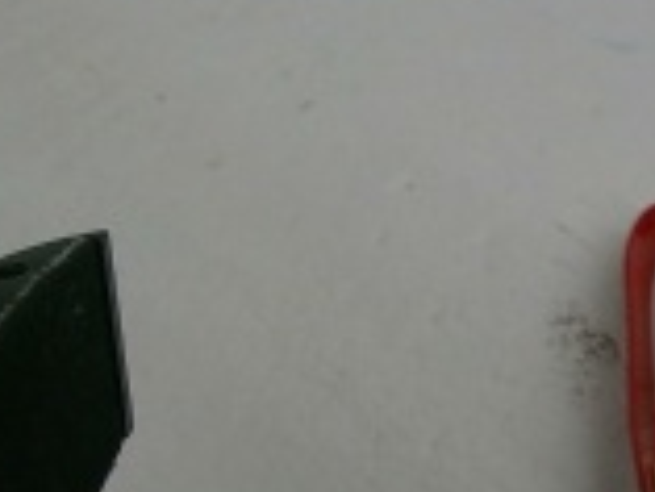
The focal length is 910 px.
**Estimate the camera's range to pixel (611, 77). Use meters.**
It's about 0.264 meters away.

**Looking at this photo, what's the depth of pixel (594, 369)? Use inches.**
I'd say 8.4 inches.

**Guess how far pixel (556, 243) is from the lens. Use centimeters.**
Around 23.3 centimeters.

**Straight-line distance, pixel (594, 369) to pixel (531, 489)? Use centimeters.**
It's about 3.4 centimeters.

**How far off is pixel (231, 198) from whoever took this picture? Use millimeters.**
253 millimeters or so.

